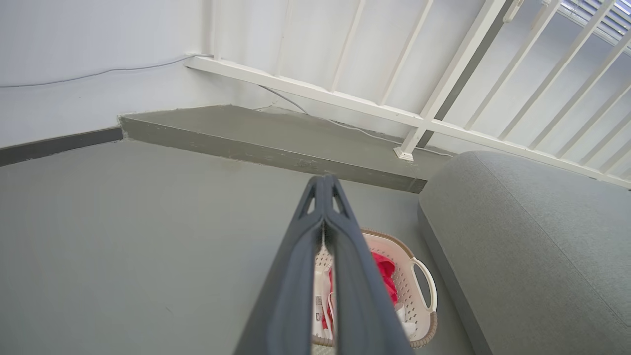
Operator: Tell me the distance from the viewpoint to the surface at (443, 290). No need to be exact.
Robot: 25 in
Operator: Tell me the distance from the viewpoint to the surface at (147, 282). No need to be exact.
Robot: 18 in
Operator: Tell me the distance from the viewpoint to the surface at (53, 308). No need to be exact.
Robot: 15 in
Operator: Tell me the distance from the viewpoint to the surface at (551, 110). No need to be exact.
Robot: 39 in
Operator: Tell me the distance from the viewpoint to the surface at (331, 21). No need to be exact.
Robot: 36 in
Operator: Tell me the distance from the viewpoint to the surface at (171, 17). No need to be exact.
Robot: 25 in
